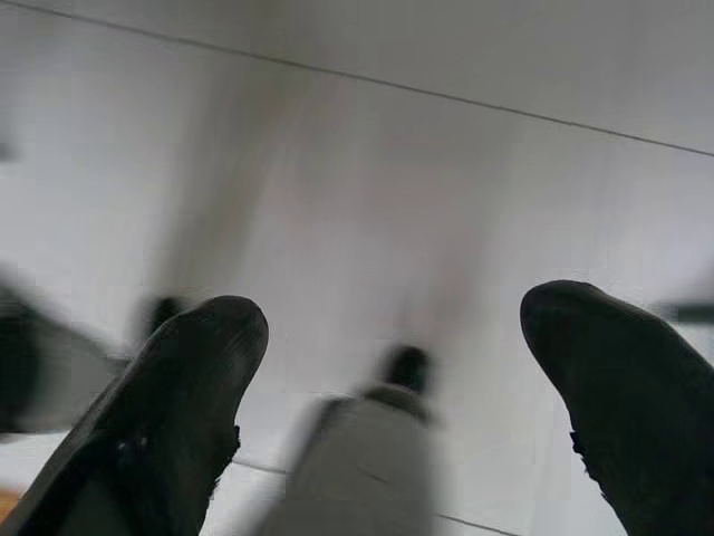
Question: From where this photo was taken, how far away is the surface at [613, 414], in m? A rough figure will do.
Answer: Close to 0.07 m.

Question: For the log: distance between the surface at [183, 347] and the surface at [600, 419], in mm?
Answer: Around 71 mm, point to point.

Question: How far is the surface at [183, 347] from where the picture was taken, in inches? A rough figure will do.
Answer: Roughly 3 in from the viewpoint.

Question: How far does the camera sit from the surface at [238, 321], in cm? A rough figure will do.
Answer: 9 cm or so.

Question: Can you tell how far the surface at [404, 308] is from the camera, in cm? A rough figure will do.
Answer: Estimated at 59 cm.

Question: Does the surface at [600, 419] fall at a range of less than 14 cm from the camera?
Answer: Yes.

